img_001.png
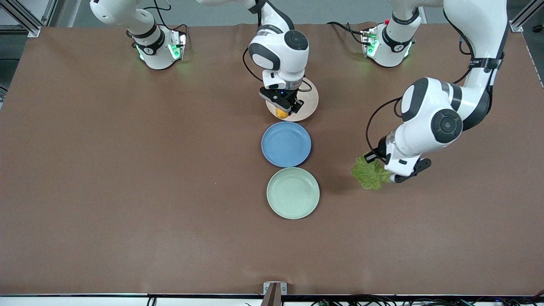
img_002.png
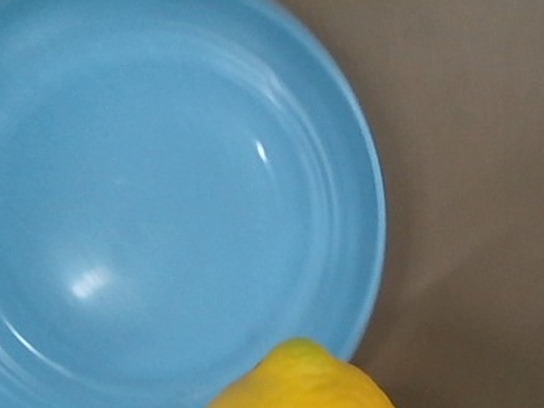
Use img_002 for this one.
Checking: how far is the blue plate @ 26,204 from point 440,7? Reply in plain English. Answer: distance from the blue plate @ 26,204 to point 440,7 is roughly 187mm
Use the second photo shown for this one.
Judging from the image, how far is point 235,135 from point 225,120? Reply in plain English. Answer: The distance separating point 235,135 and point 225,120 is roughly 7mm.
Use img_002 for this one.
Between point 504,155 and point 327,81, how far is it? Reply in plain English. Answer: Point 504,155 lies at a distance from point 327,81 of about 81mm.
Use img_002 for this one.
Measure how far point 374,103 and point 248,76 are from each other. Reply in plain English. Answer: Between point 374,103 and point 248,76, the distance is 52mm.
